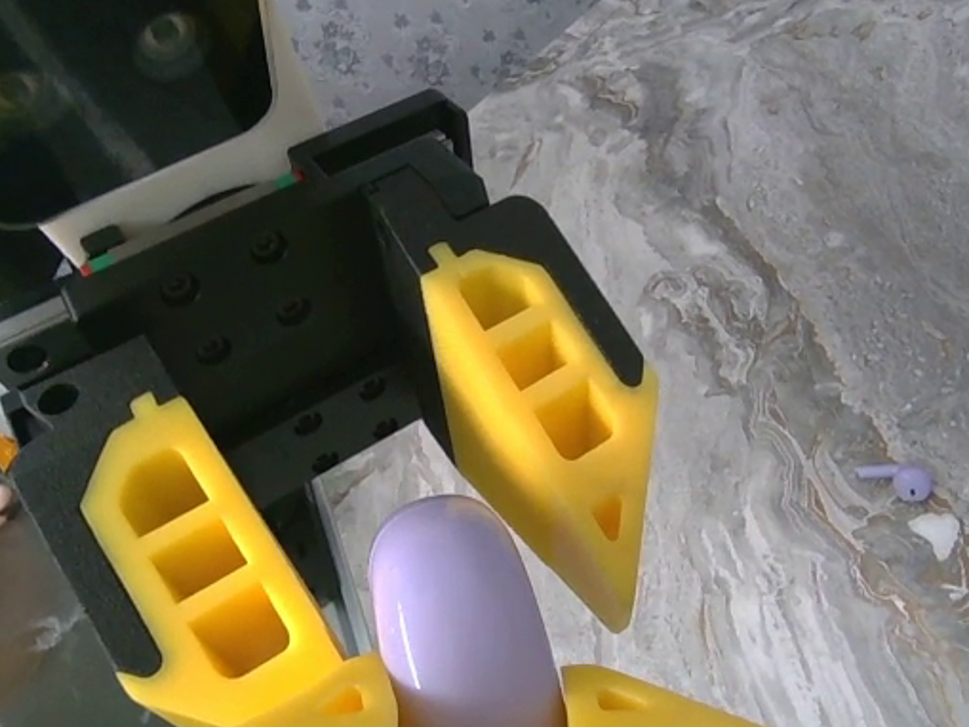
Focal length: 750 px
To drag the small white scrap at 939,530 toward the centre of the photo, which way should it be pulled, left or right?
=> Left.
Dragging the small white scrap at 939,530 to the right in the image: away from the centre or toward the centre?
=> Away from the centre.
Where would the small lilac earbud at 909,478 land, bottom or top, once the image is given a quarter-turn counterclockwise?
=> Top.
